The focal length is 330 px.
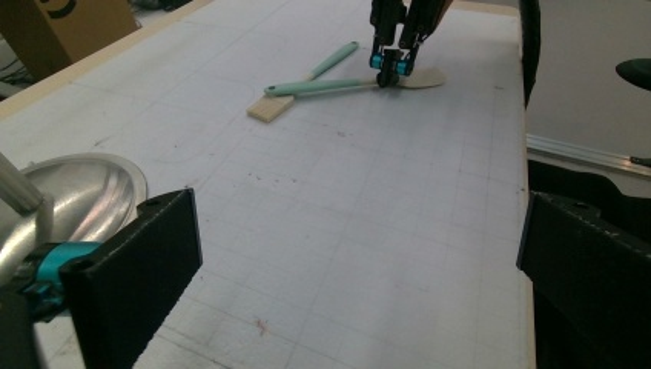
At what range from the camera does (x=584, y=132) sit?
1259 millimetres

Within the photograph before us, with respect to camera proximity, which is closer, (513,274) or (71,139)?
(513,274)

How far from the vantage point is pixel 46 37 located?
4.689ft

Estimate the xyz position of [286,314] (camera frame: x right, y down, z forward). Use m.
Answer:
(-0.024, 0.079, 0.202)

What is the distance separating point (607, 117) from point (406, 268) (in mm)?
1537

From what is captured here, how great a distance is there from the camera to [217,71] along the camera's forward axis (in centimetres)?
41.0

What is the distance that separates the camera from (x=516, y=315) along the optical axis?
19.9cm

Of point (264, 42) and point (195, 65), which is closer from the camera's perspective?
point (195, 65)

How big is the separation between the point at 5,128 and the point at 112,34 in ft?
5.588

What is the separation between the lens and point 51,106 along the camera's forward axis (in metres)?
0.363

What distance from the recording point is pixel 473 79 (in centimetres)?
39.0

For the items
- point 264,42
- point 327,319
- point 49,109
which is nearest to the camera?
point 327,319

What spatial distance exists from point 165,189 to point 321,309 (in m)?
0.165

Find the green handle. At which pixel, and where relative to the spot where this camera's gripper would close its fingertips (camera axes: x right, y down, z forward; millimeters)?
(326,86), offset (-9, -114, 253)

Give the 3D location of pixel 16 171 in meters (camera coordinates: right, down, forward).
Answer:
(-0.208, -0.008, 0.222)

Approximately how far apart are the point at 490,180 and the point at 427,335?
146 mm

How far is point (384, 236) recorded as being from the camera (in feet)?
0.786

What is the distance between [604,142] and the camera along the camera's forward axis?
4.018ft
